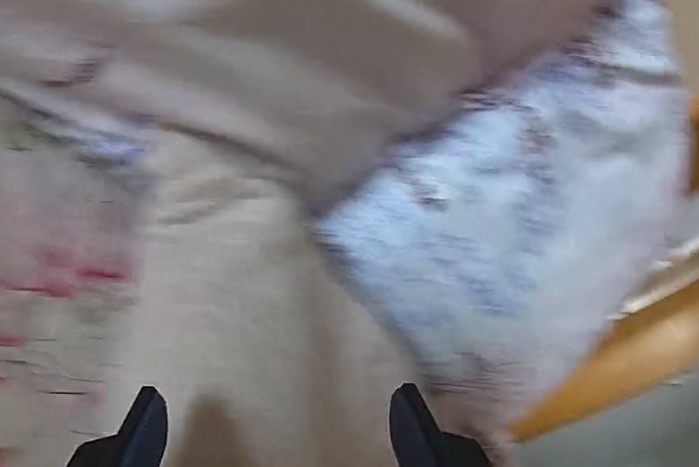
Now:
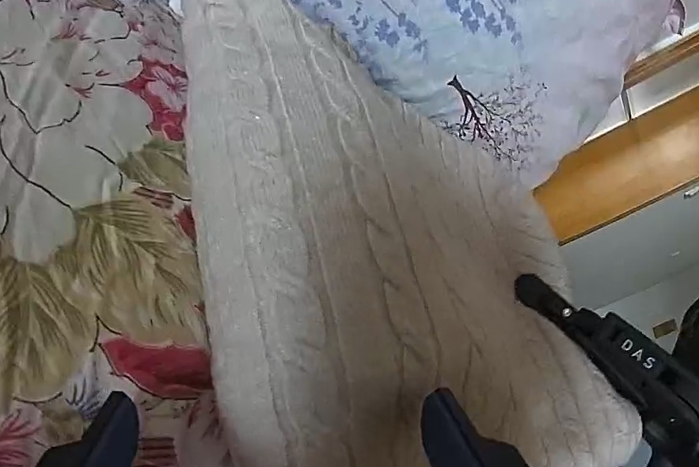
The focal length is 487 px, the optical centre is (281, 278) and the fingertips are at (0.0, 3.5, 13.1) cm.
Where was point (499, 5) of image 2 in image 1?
[517, 295]
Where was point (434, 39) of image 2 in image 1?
[464, 324]
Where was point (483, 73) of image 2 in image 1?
[496, 345]
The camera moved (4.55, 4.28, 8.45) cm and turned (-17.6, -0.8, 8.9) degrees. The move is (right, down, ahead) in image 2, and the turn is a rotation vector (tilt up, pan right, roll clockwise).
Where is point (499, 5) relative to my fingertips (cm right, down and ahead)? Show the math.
In image 1: (517, 295)
Lens distortion: too large to triangulate
Estimated depth: about 23.0 cm
Right of the camera: about 12.6 cm
Down from the camera: about -15.8 cm
From the fingertips = (right, down, depth) - fingertips = (12.6, -15.8, 23.0) - (0.0, 3.5, 13.1) = (12.6, -19.3, 9.9) cm
Would the fingertips close on that exact spot? no
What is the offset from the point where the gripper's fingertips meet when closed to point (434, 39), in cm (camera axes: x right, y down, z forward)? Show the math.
In image 1: (464, 324)
Lens distortion: too large to triangulate
Estimated depth: about 23.7 cm
Right of the camera: about 8.5 cm
Down from the camera: about -13.2 cm
From the fingertips = (right, down, depth) - fingertips = (8.5, -13.2, 23.7) - (0.0, 3.5, 13.1) = (8.5, -16.7, 10.6) cm
Would the fingertips close on that exact spot? no
